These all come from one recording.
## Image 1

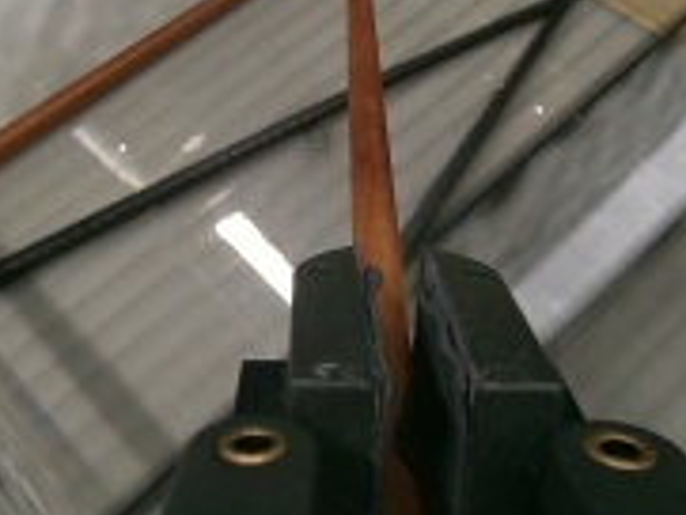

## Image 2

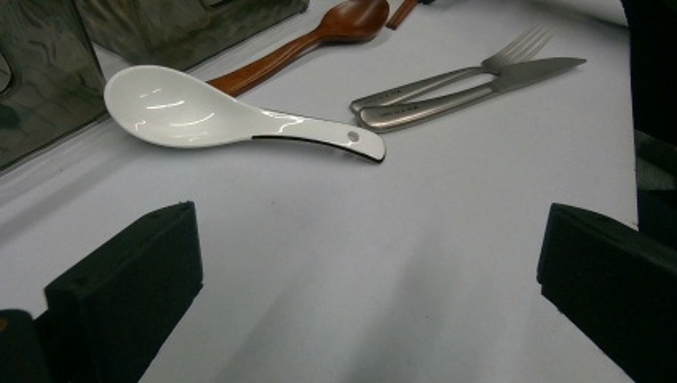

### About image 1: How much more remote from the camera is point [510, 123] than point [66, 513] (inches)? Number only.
2.3

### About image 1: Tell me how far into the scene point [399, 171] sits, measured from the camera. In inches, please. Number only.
10.0

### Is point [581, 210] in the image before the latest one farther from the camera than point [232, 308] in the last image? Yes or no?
Yes.

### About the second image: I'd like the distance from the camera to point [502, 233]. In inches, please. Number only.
6.7

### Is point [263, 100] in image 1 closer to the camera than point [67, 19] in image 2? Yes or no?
No.

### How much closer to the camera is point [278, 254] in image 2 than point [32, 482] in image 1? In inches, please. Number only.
2.4

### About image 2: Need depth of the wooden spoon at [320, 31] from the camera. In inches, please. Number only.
9.6

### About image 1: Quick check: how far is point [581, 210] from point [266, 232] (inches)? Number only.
3.6

